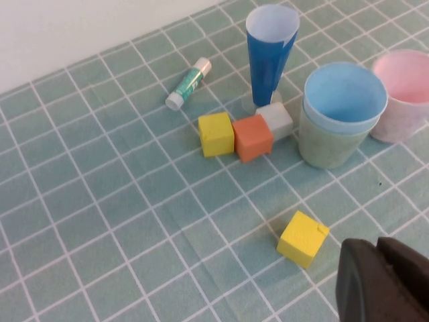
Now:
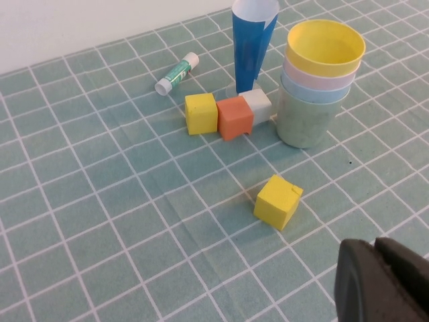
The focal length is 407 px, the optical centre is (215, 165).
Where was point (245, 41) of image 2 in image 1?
[262, 58]
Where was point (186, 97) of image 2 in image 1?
[200, 118]
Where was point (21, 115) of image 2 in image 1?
[27, 142]
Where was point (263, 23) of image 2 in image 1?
[282, 42]
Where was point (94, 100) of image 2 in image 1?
[102, 119]
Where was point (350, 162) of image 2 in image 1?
[380, 183]
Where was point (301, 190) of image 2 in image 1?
[327, 228]
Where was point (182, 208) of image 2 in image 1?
[201, 245]
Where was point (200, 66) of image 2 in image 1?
[212, 71]
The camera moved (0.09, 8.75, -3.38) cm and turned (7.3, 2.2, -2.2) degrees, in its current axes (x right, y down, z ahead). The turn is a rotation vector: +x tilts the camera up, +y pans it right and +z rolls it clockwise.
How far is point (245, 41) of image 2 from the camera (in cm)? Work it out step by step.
Same point in image 1: (262, 58)
Lens distortion: small
Corrected for the turn = (262, 58) rotated by (-7.3, -2.2, 2.2) degrees = (248, 114)
Shift in y = 114 − 41 = 73 px
Pixels from centre = 114 − 165 = -51 px
Depth = (focal length × move down − pixels from centre × move ahead) / shift = (407 × 8.75 − (-51) × (-3.38)) / 73 = (3561.25 − 172.38) / 73 = 3388.87 / 73 = 46.4 cm
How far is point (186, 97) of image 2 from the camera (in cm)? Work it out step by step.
Same point in image 1: (200, 118)
Lens distortion: small
Corrected for the turn = (200, 118) rotated by (-7.3, -2.2, 2.2) degrees = (185, 169)
Shift in y = 169 − 97 = 72 px
Pixels from centre = 169 − 165 = 4 px
Depth = (focal length × move down − pixels from centre × move ahead) / shift = (407 × 8.75 − 4 × (-3.38)) / 72 = (3561.25 − (-13.52)) / 72 = 3574.77 / 72 = 49.6 cm
